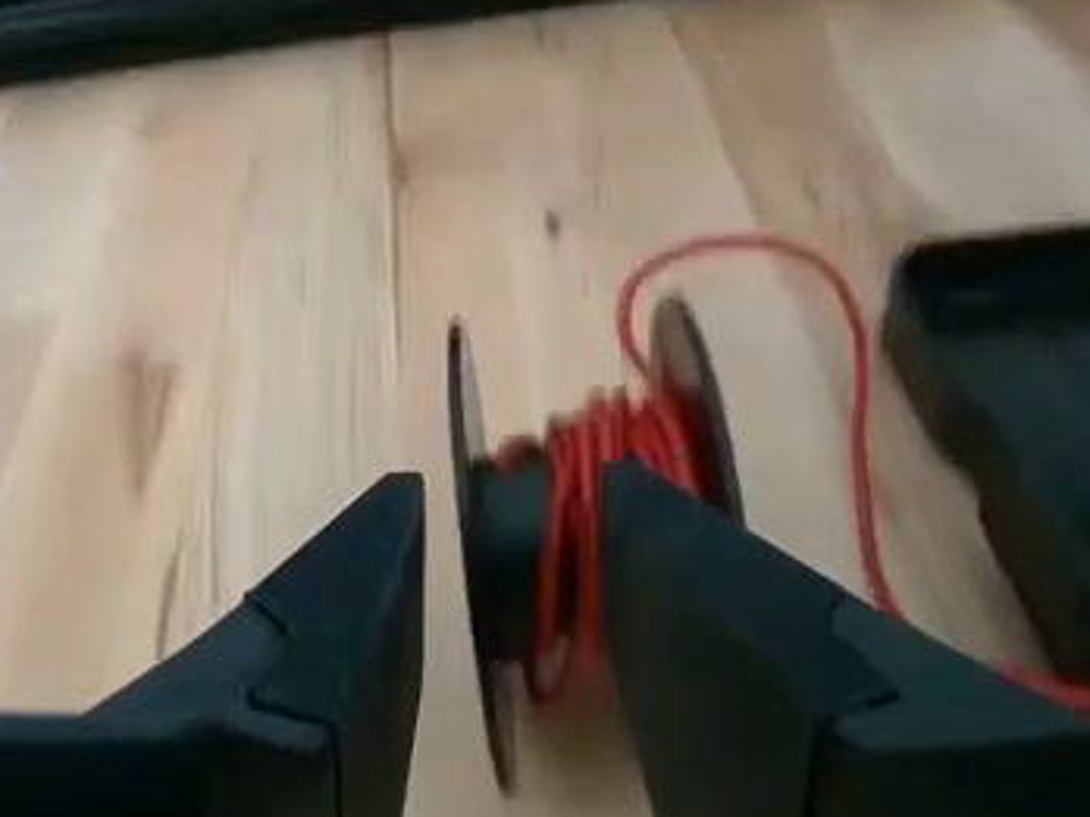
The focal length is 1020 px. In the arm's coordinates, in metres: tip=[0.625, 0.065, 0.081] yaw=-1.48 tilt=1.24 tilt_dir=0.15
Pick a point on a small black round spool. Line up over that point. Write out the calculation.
Small black round spool: at (502, 493)
Going straight down, the gripper lands at: (573, 814)
Error right in the image ≈ -0.004 m
Error up in the image ≈ 0.020 m
Image right, in the arm's axes = (cos(yaw), sin(yaw)) = (cos(-1.48), sin(-1.48)) = (0.091, -0.996)
Image up, in the arm's axes = (-sin(yaw), cos(yaw)) = (0.996, 0.091)
Move = error right * image right + error up * image up = -0.004 * (0.091, -0.996) + 0.020 * (0.996, 0.091) = (0.020, 0.006) m
New position = tip + move = (0.625, 0.065) + (0.020, 0.006) = (0.645, 0.071) m
Length of the move = sqrt(0.020^2 + 0.006^2) = 0.021 m
Already lined up (within 0.02 m)? 0.021 >= 0.02, so no
